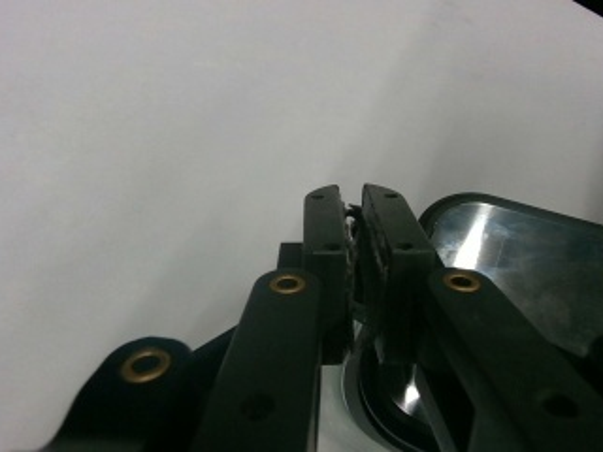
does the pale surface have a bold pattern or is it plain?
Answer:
plain, with faint shadows
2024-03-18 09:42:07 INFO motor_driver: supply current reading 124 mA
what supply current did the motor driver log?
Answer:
it logged a supply current of 124 mA.
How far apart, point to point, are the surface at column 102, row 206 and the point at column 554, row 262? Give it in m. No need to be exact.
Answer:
0.19m
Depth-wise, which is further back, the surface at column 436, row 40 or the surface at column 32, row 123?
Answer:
the surface at column 436, row 40
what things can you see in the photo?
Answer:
a black gripper, a shiny dark-rimmed tray-like thing, a round dark-rimmed object and a pale surface
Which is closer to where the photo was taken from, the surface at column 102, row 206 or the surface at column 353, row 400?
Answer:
the surface at column 353, row 400
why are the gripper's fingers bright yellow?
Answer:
they aren't yellow, the gripper's fingers are black.
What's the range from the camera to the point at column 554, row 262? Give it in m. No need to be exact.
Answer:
0.10m
